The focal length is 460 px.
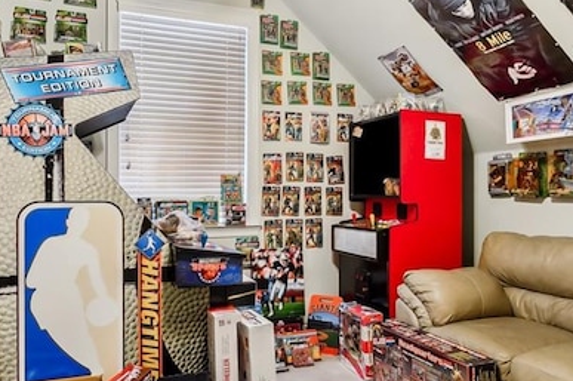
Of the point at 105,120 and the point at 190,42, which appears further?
the point at 190,42

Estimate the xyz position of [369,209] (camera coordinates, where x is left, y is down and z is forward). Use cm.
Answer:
(-68, 15, 382)

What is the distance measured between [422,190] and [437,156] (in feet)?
0.89

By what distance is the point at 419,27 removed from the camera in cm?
295

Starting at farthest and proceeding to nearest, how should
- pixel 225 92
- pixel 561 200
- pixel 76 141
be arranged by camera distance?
pixel 225 92, pixel 561 200, pixel 76 141

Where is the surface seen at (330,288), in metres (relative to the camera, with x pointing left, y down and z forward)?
(-0.36, 0.80, 3.83)

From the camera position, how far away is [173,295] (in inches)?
85.2

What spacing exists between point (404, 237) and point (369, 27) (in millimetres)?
1511

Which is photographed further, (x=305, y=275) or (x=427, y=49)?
(x=305, y=275)

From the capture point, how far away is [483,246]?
127 inches

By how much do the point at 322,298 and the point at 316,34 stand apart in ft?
6.99

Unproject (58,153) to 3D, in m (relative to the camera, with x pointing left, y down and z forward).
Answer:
(0.98, -0.16, 1.94)

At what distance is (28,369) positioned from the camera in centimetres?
191

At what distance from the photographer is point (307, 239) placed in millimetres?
3748

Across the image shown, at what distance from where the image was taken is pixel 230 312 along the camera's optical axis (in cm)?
220

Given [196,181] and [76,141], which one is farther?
[196,181]

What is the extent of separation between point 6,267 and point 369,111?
105 inches

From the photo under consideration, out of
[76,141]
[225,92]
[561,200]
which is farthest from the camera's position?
[225,92]

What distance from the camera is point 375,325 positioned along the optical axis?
9.86 ft

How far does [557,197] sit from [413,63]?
1267mm

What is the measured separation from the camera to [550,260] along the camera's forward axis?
276 cm

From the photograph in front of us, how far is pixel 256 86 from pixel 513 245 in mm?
2108

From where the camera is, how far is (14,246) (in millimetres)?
1895
